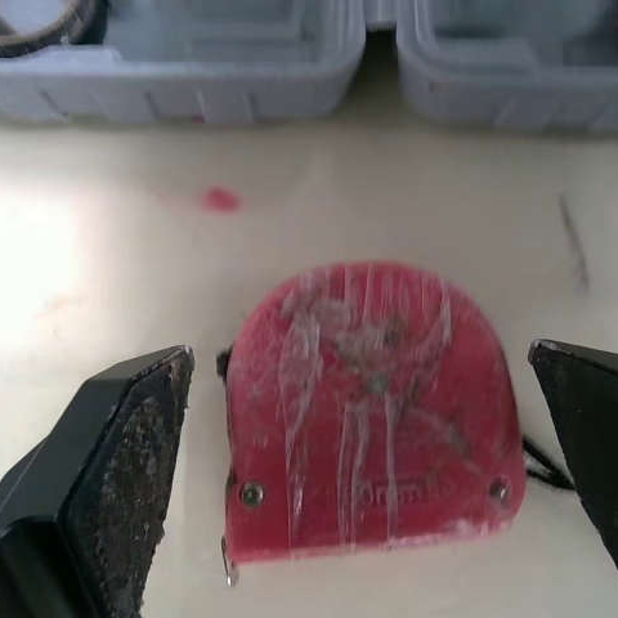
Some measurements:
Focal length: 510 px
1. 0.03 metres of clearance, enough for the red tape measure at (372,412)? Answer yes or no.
No.
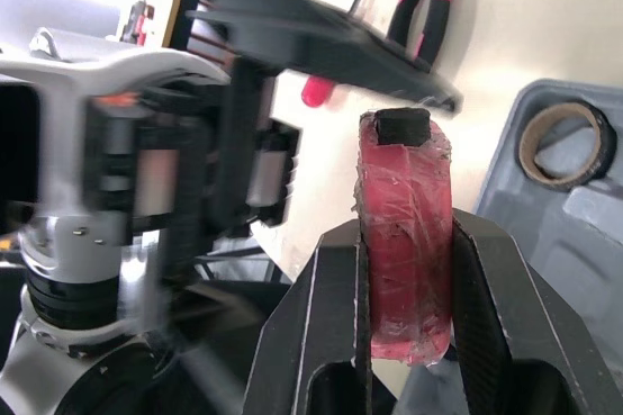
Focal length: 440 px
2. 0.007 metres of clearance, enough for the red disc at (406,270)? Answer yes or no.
No.
